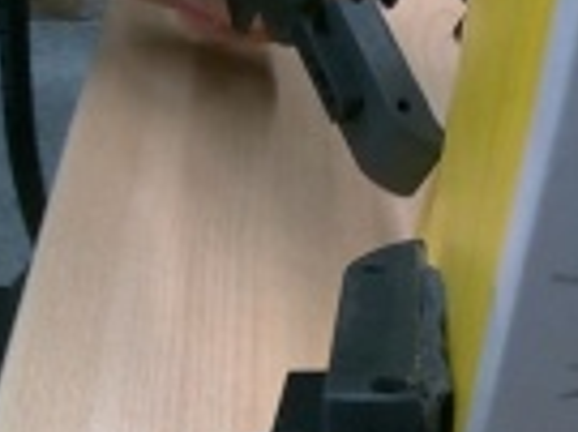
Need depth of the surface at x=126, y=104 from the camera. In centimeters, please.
31.7 cm.

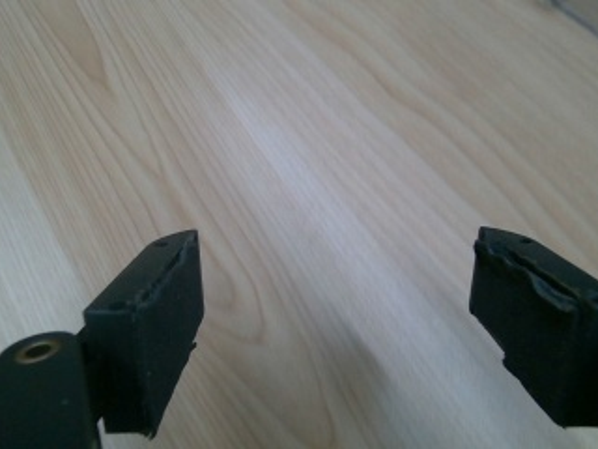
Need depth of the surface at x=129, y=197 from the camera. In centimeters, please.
13.8 cm.

